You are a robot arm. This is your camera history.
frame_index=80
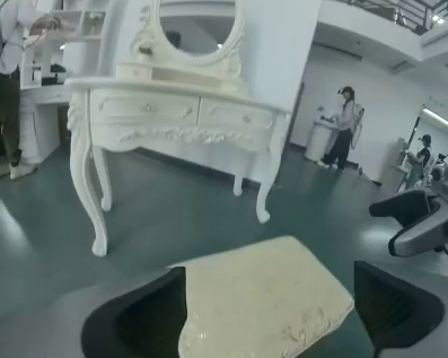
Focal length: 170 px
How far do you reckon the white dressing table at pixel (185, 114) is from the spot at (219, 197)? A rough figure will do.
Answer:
I get 0.9 meters.
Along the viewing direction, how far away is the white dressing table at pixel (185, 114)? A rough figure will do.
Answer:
About 0.7 meters from the camera.
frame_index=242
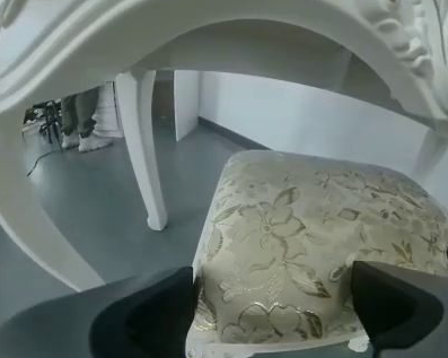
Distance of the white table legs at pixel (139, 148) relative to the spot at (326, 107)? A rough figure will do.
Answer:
Approximately 0.9 meters.
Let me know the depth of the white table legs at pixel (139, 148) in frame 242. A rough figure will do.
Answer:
Roughly 0.5 meters from the viewpoint.
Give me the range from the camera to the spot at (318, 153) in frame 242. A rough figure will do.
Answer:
0.9 meters.
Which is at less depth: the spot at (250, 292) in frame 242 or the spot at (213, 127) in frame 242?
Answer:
The spot at (250, 292) in frame 242, by the look of it.
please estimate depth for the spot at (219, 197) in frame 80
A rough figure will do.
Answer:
About 1.4 meters from the camera.
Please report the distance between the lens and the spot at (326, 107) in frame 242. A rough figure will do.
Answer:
I'd say 0.8 meters.
